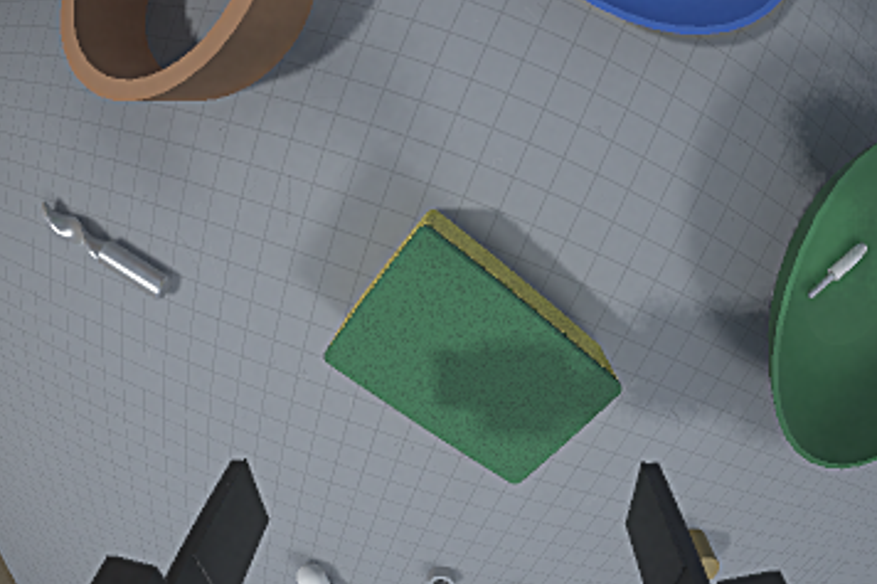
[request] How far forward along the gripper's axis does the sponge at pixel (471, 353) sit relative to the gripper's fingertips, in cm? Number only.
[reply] 6.9
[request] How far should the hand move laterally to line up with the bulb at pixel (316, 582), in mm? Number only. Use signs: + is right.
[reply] -95
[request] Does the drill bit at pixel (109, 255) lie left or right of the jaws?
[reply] left
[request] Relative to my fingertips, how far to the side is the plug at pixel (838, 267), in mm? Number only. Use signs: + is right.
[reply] +183
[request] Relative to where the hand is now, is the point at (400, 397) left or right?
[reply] left
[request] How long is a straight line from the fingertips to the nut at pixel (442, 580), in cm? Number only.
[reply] 20.8
